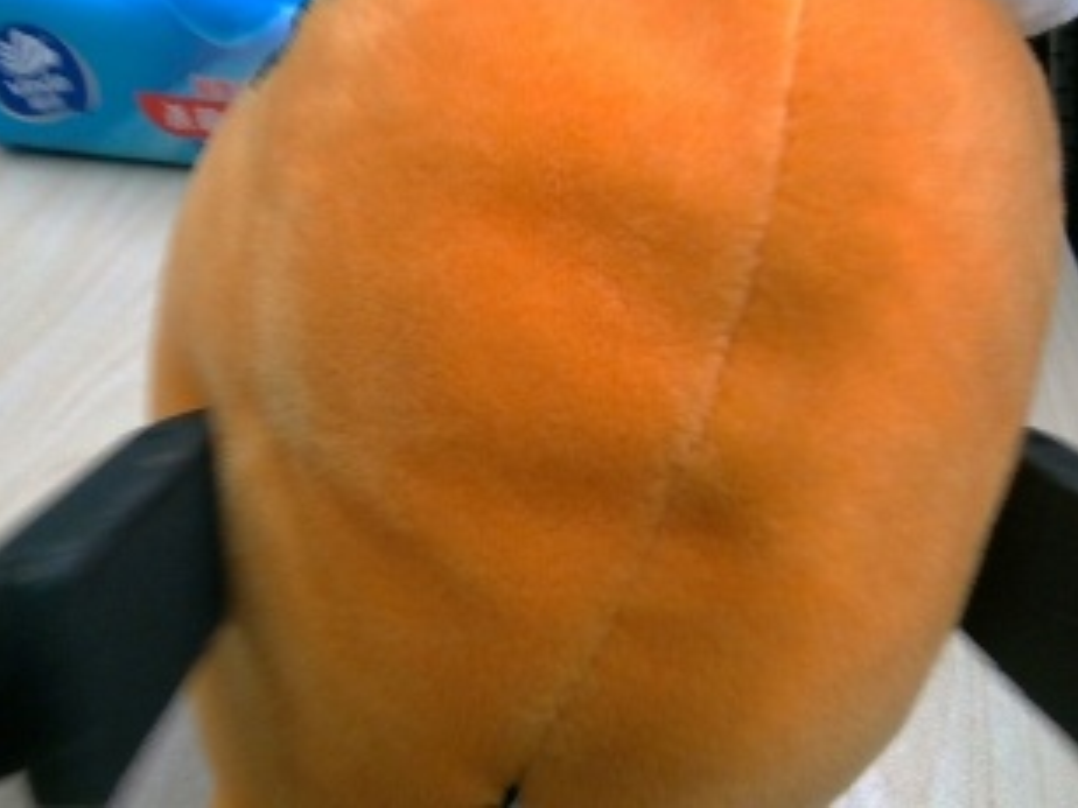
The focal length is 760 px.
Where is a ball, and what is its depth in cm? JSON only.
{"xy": [610, 390], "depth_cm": 5.8}
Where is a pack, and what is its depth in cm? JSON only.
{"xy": [110, 57], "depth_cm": 21.3}
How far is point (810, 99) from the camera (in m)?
0.057
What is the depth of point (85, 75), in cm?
21.8
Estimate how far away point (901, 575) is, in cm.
6.3
